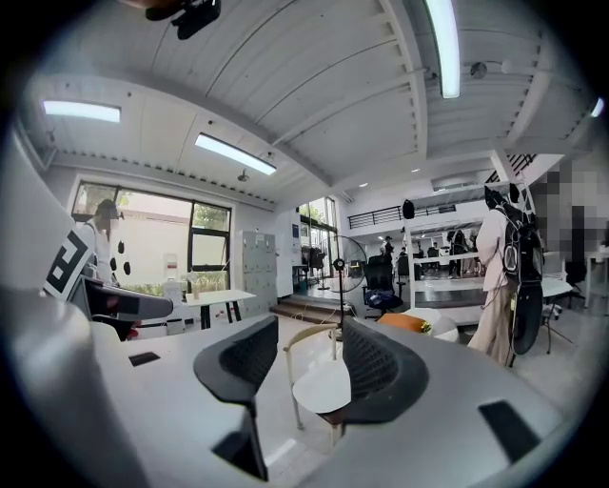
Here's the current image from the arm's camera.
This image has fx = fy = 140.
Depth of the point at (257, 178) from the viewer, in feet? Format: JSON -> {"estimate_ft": 9.7}
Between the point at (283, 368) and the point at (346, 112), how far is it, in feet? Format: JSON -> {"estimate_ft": 10.6}
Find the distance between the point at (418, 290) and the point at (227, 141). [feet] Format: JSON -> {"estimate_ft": 11.7}
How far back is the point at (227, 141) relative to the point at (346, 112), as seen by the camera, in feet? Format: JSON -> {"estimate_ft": 1.0}
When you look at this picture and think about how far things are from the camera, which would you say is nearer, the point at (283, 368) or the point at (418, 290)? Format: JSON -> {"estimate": "point at (283, 368)"}
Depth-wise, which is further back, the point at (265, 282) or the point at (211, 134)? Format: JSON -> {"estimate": "point at (265, 282)"}
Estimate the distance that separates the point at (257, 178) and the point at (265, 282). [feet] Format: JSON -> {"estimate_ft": 8.0}
